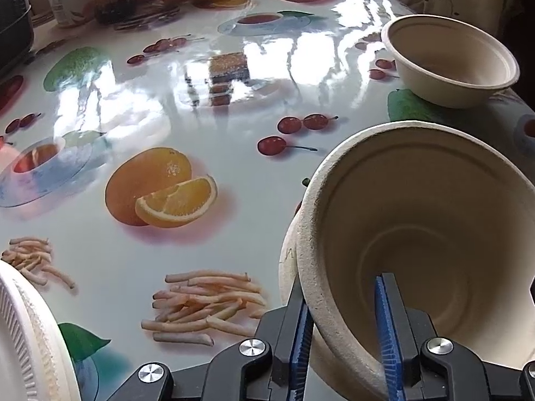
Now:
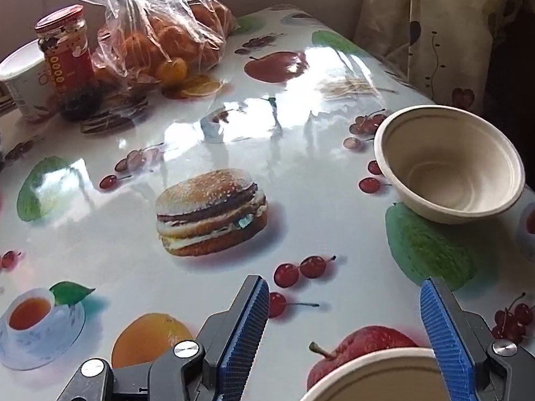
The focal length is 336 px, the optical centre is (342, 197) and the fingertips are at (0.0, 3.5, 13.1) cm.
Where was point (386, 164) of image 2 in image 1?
[391, 45]
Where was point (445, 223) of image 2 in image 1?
[444, 105]
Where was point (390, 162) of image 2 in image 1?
[395, 45]
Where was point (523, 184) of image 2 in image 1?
[517, 76]
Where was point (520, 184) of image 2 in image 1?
[514, 76]
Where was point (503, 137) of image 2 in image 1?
[499, 45]
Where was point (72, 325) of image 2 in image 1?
[77, 161]
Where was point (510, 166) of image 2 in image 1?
[506, 66]
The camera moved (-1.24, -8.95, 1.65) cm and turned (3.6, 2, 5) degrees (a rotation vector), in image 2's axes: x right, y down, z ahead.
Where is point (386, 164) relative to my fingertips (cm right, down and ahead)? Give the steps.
Same point in image 1: (391, 45)
Lens distortion: too large to triangulate
Estimated depth ≈ 25.2 cm
Right of the camera = (x - centre x) × depth / focal length = (386 - 342) × 25.2 / 336 = 3.3 cm
Down from the camera = (y - centre y) × depth / focal length = (164 - 197) × 25.2 / 336 = -2.5 cm
From the fingertips = (right, down, depth) - fingertips = (3.3, -2.5, 25.2) - (0.0, 3.5, 13.1) = (3.3, -6.0, 12.1) cm
Would the fingertips close on that exact spot? no
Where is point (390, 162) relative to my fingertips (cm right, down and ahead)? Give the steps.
Same point in image 1: (395, 45)
Lens distortion: too large to triangulate
Estimated depth ≈ 27.4 cm
Right of the camera = (x - centre x) × depth / focal length = (390 - 342) × 27.4 / 336 = 3.9 cm
Down from the camera = (y - centre y) × depth / focal length = (162 - 197) × 27.4 / 336 = -2.9 cm
From the fingertips = (right, down, depth) - fingertips = (3.9, -2.9, 27.4) - (0.0, 3.5, 13.1) = (3.9, -6.4, 14.3) cm
Would the fingertips close on that exact spot? no
